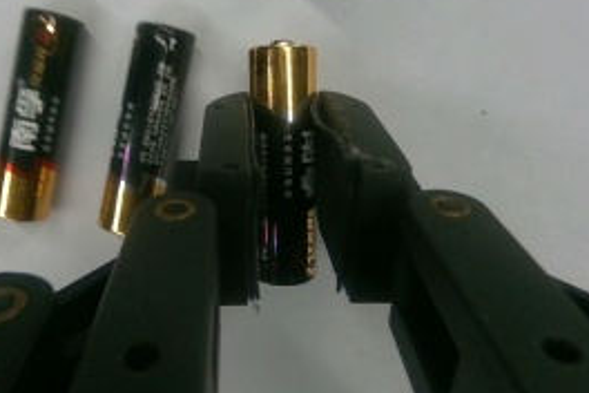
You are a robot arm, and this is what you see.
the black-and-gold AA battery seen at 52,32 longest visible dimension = 48mm
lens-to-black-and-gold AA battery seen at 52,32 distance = 109mm
